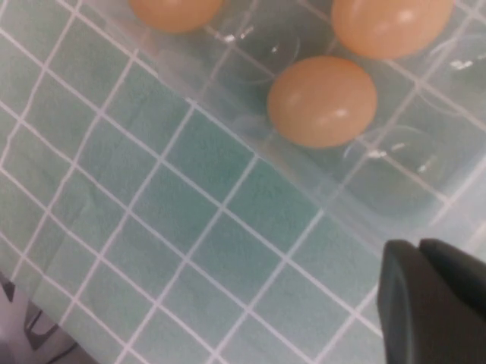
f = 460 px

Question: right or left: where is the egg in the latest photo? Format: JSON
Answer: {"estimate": "right"}

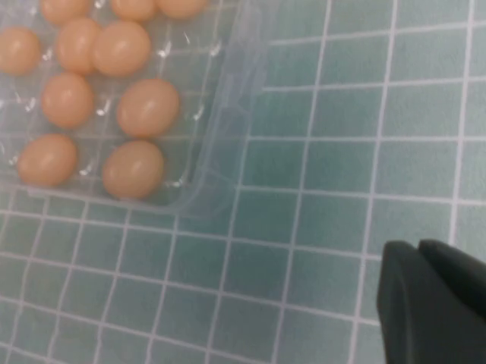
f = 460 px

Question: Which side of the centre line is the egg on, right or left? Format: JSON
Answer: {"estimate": "left"}

